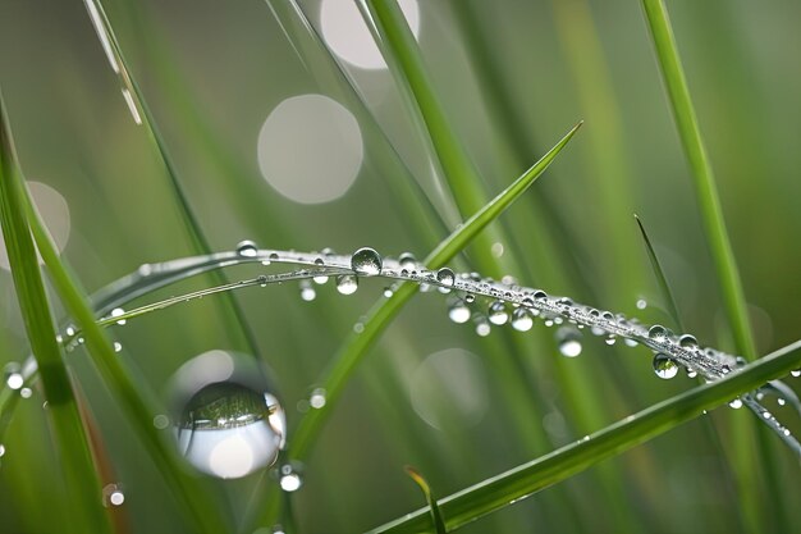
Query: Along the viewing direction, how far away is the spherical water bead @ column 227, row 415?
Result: 5.5 cm
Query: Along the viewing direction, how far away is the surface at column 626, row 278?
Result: 7.2 cm
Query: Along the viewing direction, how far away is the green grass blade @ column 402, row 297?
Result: 5.4 cm
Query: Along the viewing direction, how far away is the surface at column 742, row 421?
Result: 5.9 cm
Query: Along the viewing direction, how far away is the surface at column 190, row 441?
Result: 5.4 cm
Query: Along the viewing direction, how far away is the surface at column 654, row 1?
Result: 5.5 cm
